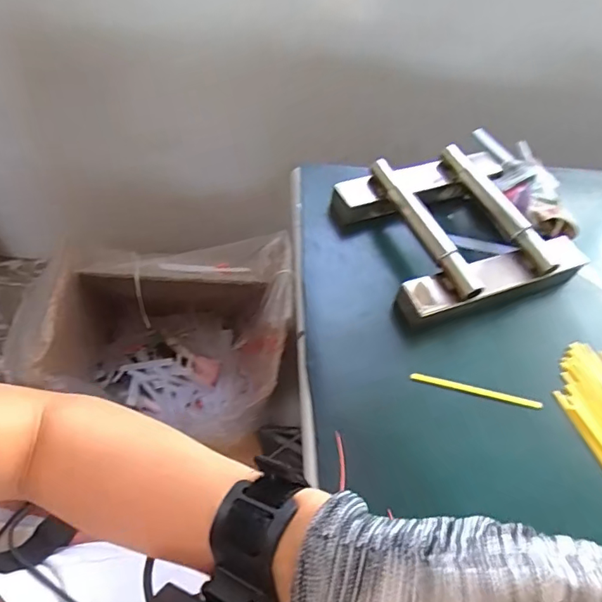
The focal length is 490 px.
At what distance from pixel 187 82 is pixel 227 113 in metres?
0.149

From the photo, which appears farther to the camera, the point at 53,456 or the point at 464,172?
the point at 464,172

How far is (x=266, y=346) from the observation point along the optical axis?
790 mm

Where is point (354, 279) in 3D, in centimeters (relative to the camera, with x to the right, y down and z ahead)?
(5.1, -2.1, 47.9)

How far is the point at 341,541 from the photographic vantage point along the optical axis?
20.5cm

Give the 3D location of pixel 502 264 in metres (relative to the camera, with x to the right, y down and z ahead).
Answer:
(0.193, -0.035, 0.482)

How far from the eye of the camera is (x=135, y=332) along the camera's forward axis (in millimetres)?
1042

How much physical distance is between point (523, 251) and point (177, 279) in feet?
1.906

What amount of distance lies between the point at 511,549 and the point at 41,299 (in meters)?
0.741

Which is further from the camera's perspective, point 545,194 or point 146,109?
point 146,109

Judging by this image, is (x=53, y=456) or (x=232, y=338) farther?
(x=232, y=338)

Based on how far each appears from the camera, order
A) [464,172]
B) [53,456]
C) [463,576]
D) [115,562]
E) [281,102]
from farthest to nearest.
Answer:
[281,102], [464,172], [115,562], [53,456], [463,576]

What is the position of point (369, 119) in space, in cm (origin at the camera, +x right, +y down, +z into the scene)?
(15.2, -40.8, 112.0)

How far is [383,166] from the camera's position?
1.694 ft

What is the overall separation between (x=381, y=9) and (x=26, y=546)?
0.944 m

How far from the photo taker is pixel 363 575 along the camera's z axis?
0.197 metres

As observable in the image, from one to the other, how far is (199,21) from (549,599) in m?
1.085

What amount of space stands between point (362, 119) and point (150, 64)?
52.5 centimetres

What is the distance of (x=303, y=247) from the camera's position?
0.498m

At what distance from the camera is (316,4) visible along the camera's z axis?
2.854 feet

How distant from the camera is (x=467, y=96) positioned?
0.989m

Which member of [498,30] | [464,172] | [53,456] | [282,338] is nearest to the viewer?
[53,456]

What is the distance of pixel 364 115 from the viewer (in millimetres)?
1115
